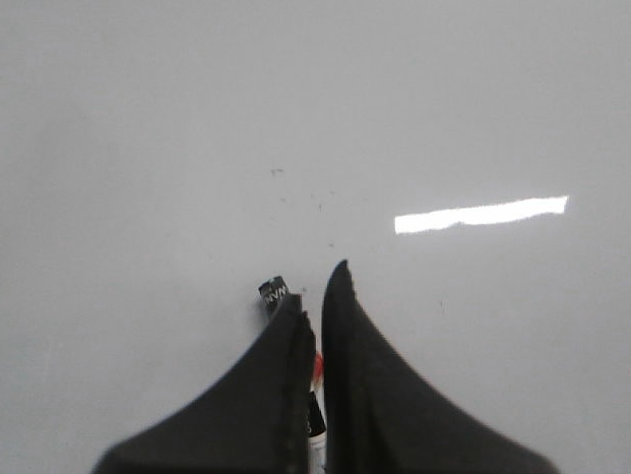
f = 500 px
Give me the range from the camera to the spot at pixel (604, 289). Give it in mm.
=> About 359mm.
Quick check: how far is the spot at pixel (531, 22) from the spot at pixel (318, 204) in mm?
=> About 209mm.
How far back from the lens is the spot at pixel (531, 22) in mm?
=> About 366mm.
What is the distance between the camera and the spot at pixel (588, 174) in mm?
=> About 361mm.
